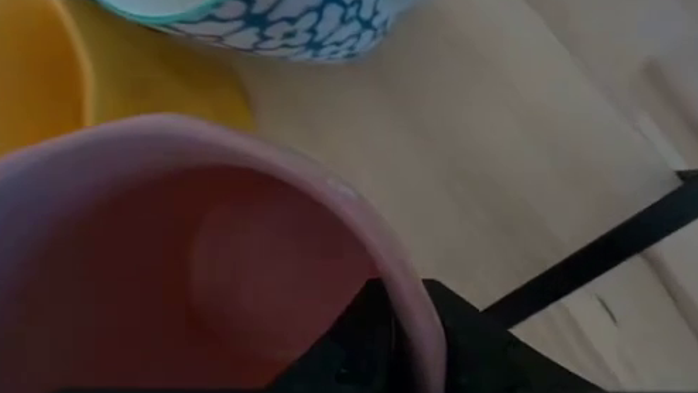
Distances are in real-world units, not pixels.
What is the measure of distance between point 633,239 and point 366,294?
10.3 centimetres

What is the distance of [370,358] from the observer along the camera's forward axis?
0.066m

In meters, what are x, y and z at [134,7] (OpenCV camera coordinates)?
(-0.058, -0.051, 0.130)

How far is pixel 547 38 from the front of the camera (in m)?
0.179

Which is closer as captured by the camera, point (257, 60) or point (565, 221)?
point (565, 221)

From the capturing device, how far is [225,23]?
13.4 cm

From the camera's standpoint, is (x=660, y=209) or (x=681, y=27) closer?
(x=660, y=209)

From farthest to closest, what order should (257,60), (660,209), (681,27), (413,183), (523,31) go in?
(681,27) → (257,60) → (413,183) → (523,31) → (660,209)

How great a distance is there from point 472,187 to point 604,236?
0.058 m

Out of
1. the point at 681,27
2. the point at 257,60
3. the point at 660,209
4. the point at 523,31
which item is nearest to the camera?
the point at 660,209

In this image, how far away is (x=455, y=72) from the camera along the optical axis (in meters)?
0.195

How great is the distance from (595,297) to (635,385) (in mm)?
66

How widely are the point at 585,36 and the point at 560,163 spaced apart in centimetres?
17.0

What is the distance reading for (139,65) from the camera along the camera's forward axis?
0.574 ft

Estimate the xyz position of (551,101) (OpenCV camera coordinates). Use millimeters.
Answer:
(81, -38, 180)

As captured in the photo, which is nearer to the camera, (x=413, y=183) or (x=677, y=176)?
(x=677, y=176)

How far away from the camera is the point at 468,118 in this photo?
7.63 inches

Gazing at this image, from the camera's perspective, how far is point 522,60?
184 mm

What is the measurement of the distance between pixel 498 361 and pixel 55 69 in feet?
0.702

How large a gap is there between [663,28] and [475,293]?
8.78 inches

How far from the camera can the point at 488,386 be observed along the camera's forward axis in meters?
0.059

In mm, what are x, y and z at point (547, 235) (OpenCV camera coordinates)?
(81, 16, 182)

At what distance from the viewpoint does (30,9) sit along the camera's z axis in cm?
18.1
